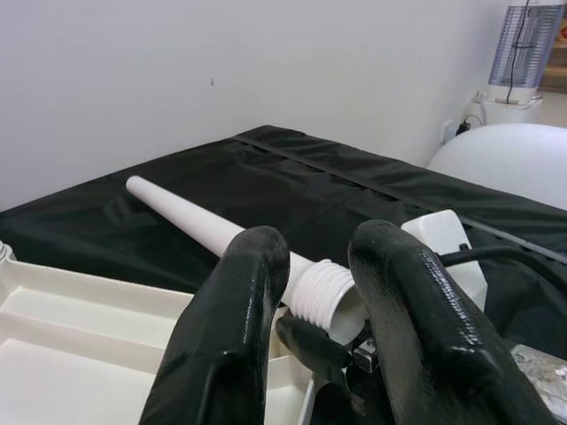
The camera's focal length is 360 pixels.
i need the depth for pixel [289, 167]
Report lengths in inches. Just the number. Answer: 26.0
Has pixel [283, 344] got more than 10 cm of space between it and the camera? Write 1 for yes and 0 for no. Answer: 1
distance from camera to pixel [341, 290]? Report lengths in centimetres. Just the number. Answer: 20.8
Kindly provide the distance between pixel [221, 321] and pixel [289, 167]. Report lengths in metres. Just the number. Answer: 0.609
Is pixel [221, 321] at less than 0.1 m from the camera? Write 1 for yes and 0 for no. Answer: 1
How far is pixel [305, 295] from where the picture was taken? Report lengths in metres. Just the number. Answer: 0.220
